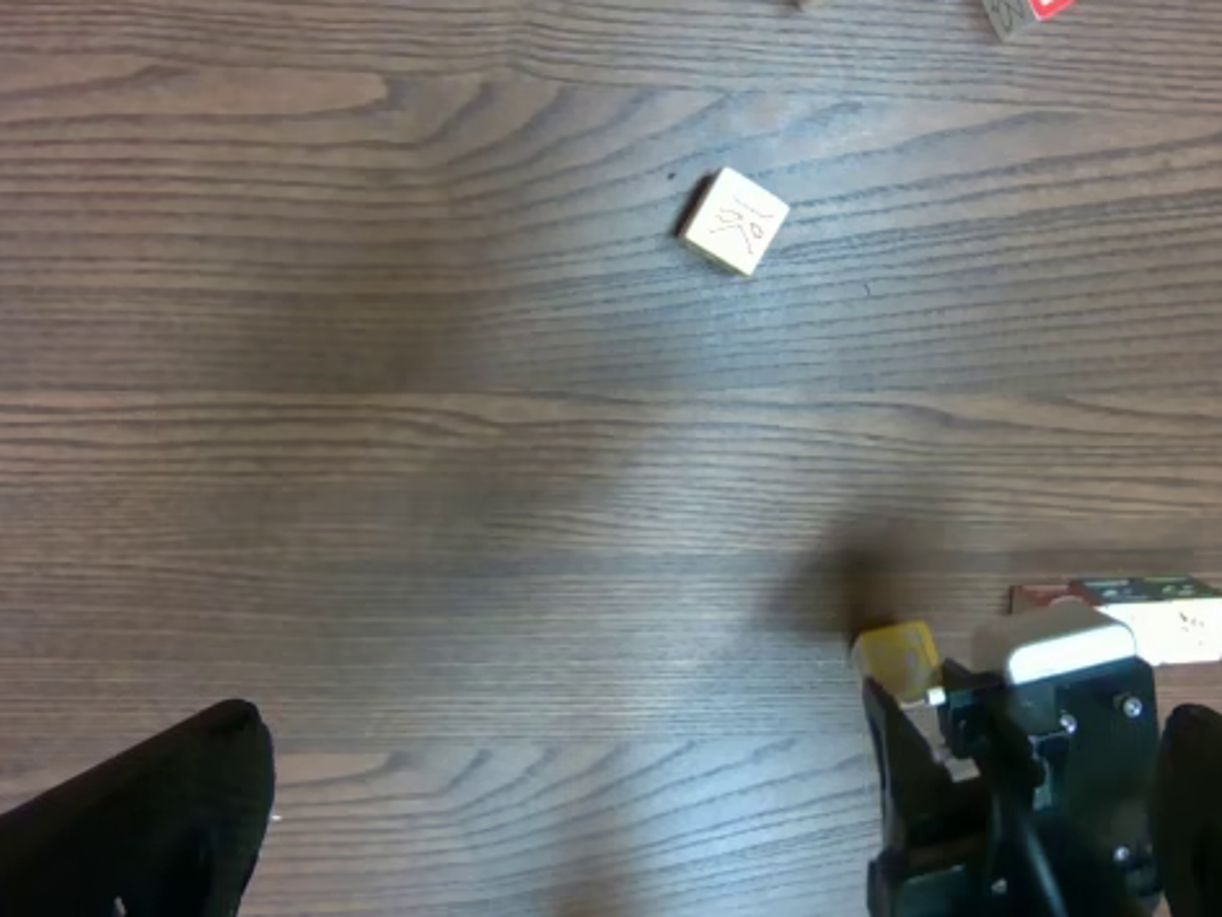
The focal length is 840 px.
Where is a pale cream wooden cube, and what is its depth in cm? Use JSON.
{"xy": [739, 213], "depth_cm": 31.5}
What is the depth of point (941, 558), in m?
0.386
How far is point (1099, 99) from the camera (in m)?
0.351
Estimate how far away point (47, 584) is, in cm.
34.0
